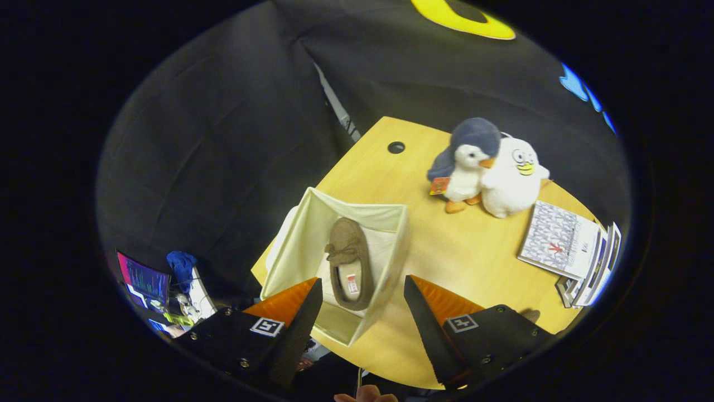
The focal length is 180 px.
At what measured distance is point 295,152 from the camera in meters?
0.781

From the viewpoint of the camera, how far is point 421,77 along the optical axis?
0.413 metres

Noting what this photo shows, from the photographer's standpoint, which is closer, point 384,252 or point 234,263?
point 384,252

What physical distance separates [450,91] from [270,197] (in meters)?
0.898

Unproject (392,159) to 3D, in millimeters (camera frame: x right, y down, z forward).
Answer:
(93, -173, 542)

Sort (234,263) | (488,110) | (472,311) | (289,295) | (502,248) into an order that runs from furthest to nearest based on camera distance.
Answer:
(234,263) → (488,110) → (502,248) → (289,295) → (472,311)

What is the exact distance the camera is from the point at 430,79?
401mm

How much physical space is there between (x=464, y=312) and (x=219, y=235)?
0.956 metres

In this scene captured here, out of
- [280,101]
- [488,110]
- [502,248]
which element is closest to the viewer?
[502,248]

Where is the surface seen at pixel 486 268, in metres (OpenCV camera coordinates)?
(0.277, 0.156, 0.322)

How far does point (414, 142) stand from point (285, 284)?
583 millimetres

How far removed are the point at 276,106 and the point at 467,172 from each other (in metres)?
0.737

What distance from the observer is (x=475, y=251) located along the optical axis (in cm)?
34.9

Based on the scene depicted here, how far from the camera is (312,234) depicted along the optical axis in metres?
0.386

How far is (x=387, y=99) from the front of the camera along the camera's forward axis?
23.04 inches

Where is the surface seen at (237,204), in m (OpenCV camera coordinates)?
(-0.566, -0.022, 0.693)

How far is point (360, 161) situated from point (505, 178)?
430 millimetres

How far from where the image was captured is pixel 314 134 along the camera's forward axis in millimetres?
791

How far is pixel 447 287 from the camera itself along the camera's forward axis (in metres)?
0.335

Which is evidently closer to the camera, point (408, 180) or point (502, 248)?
point (502, 248)

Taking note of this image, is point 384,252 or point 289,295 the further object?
point 384,252

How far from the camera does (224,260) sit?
743 mm

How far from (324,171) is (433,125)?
0.626 m
